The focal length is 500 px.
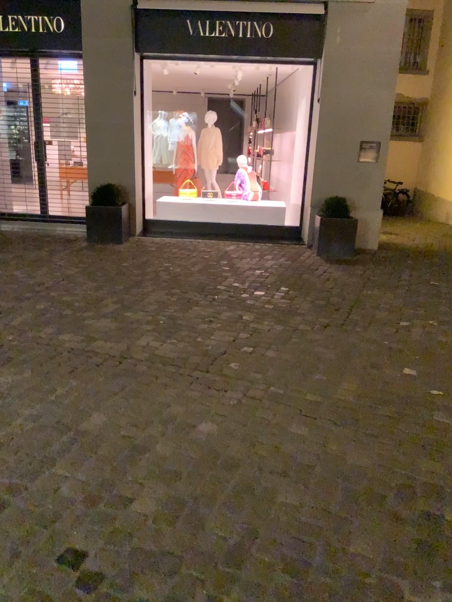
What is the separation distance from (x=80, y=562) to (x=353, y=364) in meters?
2.22

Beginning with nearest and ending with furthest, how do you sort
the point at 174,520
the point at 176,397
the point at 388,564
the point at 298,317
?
the point at 388,564
the point at 174,520
the point at 176,397
the point at 298,317

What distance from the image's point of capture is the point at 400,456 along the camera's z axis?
2.37m

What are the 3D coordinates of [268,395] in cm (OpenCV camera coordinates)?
(25, 59, 293)

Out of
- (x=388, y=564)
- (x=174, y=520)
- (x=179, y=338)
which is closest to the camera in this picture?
(x=388, y=564)

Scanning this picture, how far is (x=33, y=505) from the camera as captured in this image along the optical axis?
1926 mm

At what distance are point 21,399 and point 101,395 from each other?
424 mm

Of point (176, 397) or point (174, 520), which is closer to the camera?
point (174, 520)

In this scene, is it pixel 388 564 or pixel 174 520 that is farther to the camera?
pixel 174 520

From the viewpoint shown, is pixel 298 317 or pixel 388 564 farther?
pixel 298 317

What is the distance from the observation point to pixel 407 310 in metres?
4.45

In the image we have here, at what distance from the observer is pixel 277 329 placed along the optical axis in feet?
13.0

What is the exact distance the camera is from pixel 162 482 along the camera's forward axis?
6.88 feet

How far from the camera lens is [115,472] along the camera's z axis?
84.4 inches

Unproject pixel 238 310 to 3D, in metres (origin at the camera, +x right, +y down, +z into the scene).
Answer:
(0.11, 0.14, 4.38)

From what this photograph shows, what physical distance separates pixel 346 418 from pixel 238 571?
122 centimetres

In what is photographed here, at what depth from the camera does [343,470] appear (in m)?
2.25

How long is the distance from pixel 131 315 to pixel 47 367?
3.67 ft

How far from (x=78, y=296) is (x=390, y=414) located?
3.02 meters

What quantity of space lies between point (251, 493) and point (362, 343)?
6.44ft

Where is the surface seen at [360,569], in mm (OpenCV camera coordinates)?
(459, 934, 1694)

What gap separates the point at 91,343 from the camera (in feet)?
11.7

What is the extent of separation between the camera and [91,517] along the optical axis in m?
1.88
